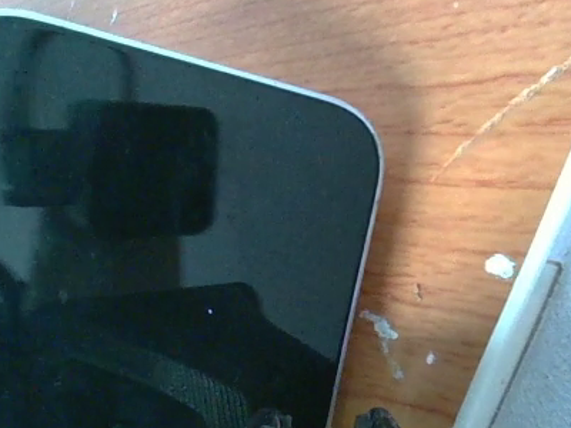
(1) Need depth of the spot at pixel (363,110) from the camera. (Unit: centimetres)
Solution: It's roughly 11.6 centimetres from the lens.
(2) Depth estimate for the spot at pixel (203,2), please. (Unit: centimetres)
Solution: Estimated at 16.1 centimetres.
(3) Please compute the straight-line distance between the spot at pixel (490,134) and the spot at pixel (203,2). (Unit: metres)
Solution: Approximately 0.099 metres.
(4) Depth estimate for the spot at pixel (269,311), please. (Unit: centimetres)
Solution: Close to 9.5 centimetres.
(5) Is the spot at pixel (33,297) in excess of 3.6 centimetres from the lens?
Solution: Yes
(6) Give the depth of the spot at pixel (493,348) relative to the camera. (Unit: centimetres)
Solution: 8.6 centimetres.
